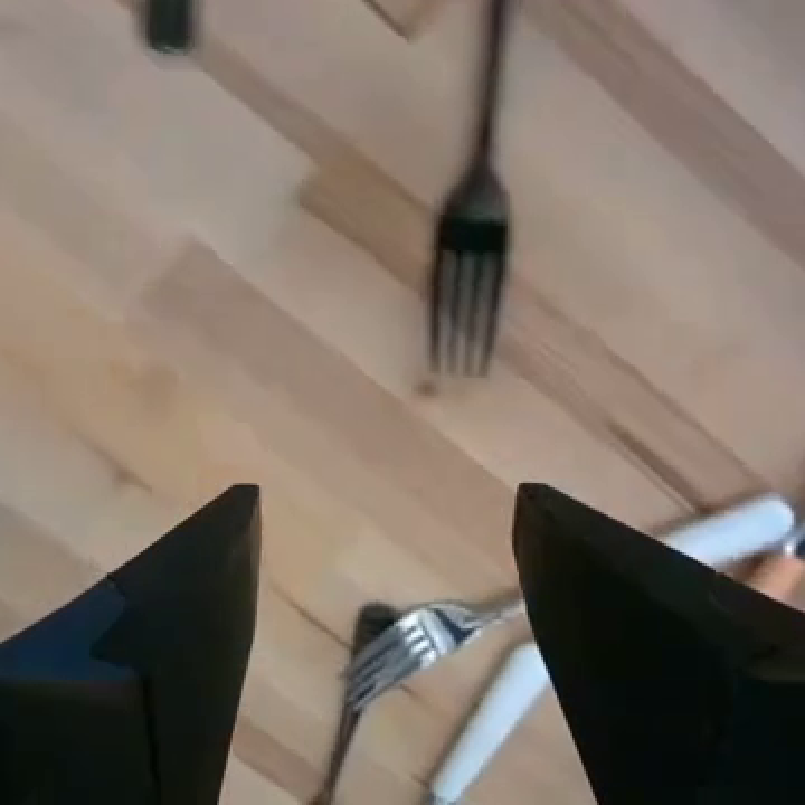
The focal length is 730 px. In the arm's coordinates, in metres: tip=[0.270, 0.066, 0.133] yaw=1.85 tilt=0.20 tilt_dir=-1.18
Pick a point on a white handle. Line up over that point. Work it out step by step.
White handle: pixel (745, 528)
Going straight down, the gripper lands at: (454, 300)
Error right in the image ≈ 0.103 m
Error up in the image ≈ -0.074 m
Image right, in the arm's axes = (cos(yaw), sin(yaw)) = (cos(1.85), sin(1.85)) = (-0.276, 0.961)
Image up, in the arm's axes = (-sin(yaw), cos(yaw)) = (-0.961, -0.276)
Move = error right * image right + error up * image up = 0.103 * (-0.276, 0.961) + (-0.074) * (-0.961, -0.276) = (0.043, 0.119) m
New position = tip + move = (0.270, 0.066) + (0.043, 0.119) = (0.313, 0.185) m
Distance to move = sqrt(0.043^2 + 0.119^2) = 0.127 m
Already lined up (within 0.02 m)? 0.127 >= 0.02, so no
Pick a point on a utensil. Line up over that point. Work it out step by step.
Utensil: pixel (470, 238)
Going straight down, the gripper lands at: (454, 300)
Error right in the image ≈ 0.004 m
Error up in the image ≈ 0.020 m
Image right, in the arm's axes = (cos(yaw), sin(yaw)) = (cos(1.85), sin(1.85)) = (-0.276, 0.961)
Image up, in the arm's axes = (-sin(yaw), cos(yaw)) = (-0.961, -0.276)
Move = error right * image right + error up * image up = 0.004 * (-0.276, 0.961) + 0.020 * (-0.961, -0.276) = (-0.020, -0.002) m
New position = tip + move = (0.270, 0.066) + (-0.020, -0.002) = (0.250, 0.064) m
Distance to move = sqrt((-0.020)^2 + (-0.002)^2) = 0.02010 m
Already lined up (within 0.02 m)? 0.02010 >= 0.02, so no
